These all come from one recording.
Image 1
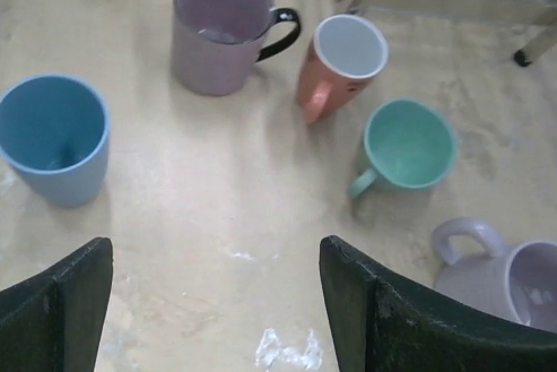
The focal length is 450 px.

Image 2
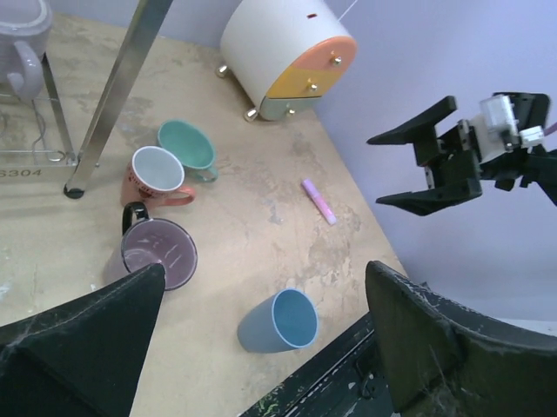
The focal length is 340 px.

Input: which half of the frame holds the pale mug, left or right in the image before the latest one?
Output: right
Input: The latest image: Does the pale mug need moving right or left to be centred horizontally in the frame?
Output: right
